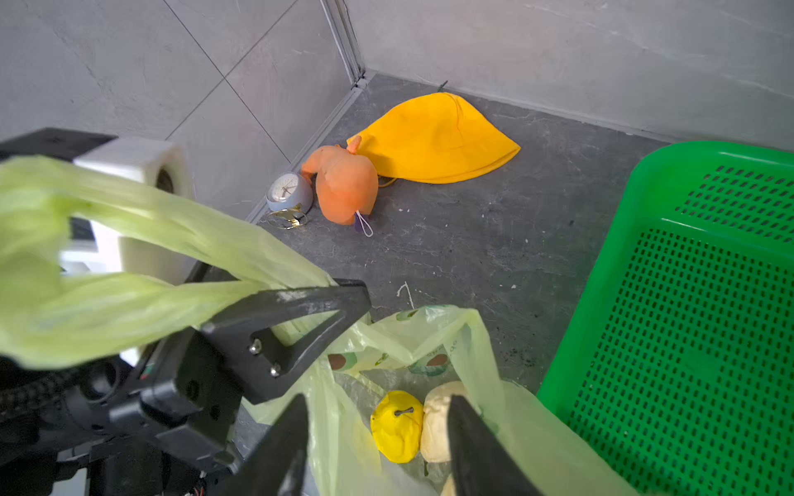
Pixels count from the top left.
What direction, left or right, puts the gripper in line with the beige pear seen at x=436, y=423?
Right.

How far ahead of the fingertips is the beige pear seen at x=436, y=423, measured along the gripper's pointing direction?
112 millimetres.

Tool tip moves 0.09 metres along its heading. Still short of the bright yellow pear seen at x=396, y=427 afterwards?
Yes.

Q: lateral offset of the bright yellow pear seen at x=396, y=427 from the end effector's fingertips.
11 millimetres to the right.

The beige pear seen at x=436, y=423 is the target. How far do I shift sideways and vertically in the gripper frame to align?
51 millimetres to the right and 180 millimetres down.

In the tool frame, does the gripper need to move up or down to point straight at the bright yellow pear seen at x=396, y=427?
Down.

